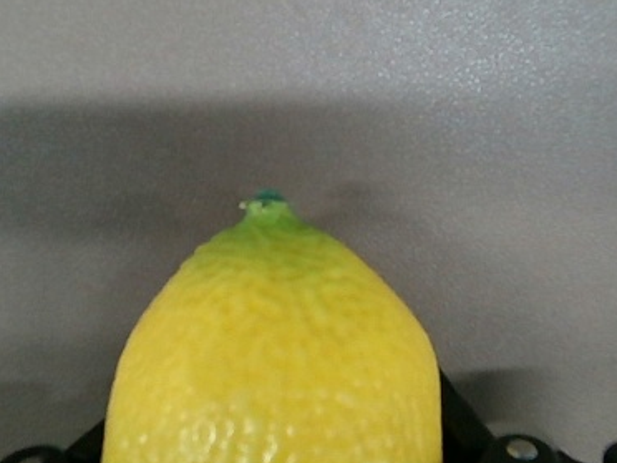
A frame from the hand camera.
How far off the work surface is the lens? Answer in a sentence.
It's 0.143m up.
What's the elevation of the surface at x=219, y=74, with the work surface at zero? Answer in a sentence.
Its height is 0.000m.
